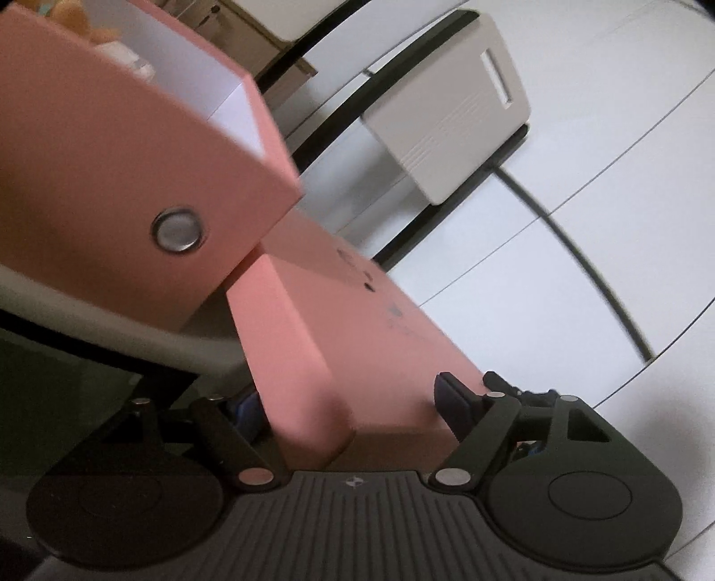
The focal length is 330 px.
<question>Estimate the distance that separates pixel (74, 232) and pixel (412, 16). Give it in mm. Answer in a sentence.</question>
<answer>The direct distance between pixel (74, 232) and pixel (412, 16) works out to 1534 millimeters.</answer>
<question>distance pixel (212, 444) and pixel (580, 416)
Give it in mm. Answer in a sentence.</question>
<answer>Going straight from pixel (212, 444) to pixel (580, 416) covers 104 millimeters.</answer>
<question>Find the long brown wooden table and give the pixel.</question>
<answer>I can't find the long brown wooden table in this picture.</answer>
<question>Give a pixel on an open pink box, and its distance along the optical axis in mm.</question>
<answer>(111, 178), 101 millimeters</answer>
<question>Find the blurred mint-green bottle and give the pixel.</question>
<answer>I'd need a view that shows the blurred mint-green bottle, and this one doesn't.</answer>
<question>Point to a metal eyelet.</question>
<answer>(177, 230)</answer>
